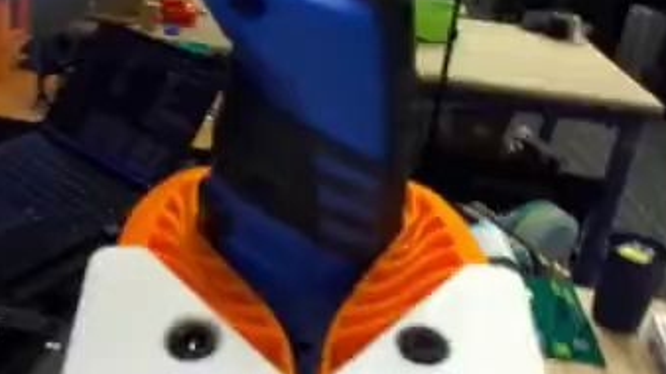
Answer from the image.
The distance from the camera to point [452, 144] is 262.4 cm.
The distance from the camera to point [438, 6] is 260.5 cm.
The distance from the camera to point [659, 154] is 423.4 cm.
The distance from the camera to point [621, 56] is 517.8 cm.
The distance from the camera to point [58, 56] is 160.1 cm.
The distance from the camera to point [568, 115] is 222.0 cm.
